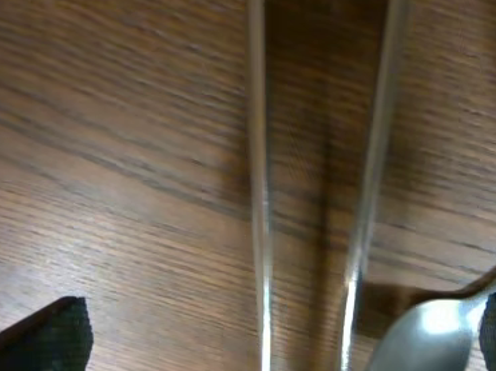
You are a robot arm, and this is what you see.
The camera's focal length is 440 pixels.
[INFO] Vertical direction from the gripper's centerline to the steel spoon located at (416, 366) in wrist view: down
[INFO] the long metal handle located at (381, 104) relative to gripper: right 24 mm, then up 38 mm, then forward 33 mm
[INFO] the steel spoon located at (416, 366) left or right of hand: right
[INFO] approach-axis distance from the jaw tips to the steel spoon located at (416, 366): 18 mm
